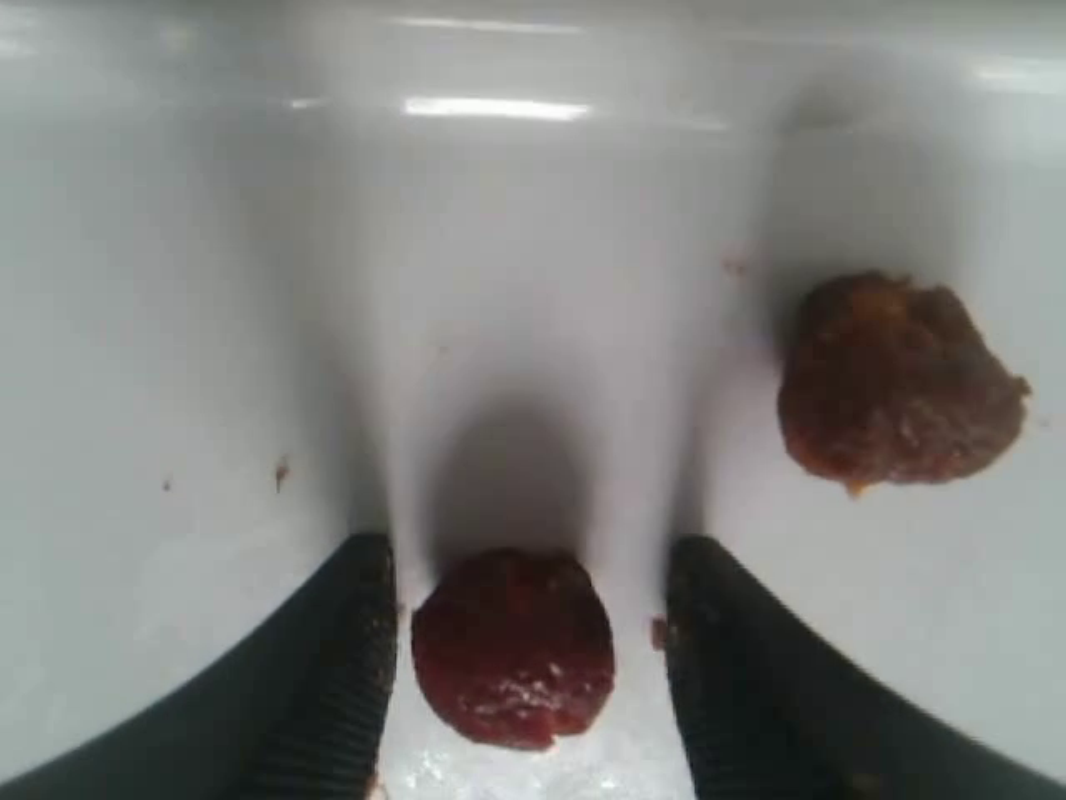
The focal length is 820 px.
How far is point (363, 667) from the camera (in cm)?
9.9
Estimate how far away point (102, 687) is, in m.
0.13
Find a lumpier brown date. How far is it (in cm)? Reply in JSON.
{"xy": [900, 380], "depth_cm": 9.6}
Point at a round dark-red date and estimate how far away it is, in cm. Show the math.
Pixel: (512, 647)
Endpoints: (412, 650), (613, 650)
Span in the image = 613 − 412 = 201 px
Physical span ≈ 2.6 cm
Distance from the camera = focal length × physical span ÷ span in the image = 820 × 2.6 ÷ 201 = 10.6 cm
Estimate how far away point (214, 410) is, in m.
0.12
